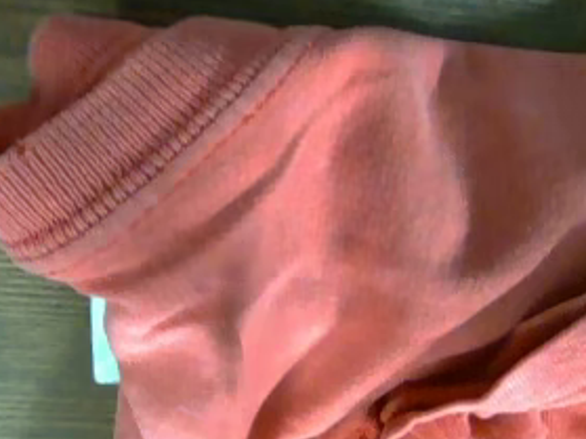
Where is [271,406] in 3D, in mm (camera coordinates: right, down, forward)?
(-4, 35, 127)

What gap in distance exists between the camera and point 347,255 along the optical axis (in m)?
0.12

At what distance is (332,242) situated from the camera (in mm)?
120

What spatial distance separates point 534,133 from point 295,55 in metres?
0.05

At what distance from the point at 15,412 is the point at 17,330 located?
0.02m

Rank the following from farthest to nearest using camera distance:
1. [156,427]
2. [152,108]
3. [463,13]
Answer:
1. [463,13]
2. [156,427]
3. [152,108]

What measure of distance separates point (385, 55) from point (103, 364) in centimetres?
8.7

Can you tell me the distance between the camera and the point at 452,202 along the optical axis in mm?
125

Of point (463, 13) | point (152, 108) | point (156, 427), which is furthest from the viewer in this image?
point (463, 13)

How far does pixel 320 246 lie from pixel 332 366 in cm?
2.4

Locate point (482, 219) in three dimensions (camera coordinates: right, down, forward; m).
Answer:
(0.035, 0.000, 0.126)

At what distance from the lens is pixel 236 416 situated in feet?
0.39

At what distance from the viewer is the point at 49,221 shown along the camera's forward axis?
0.322 ft

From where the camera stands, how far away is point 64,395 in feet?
0.48

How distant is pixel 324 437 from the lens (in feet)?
0.45

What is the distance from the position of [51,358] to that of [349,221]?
72 mm

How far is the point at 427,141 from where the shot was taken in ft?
0.40

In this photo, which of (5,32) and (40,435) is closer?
(5,32)

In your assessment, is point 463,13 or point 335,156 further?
point 463,13

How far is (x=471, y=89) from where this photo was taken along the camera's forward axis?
0.13 meters

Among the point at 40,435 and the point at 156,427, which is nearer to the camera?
the point at 156,427

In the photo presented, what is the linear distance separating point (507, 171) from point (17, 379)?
10.8 cm

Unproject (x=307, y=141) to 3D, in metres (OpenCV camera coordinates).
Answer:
(0.002, -0.013, 0.114)
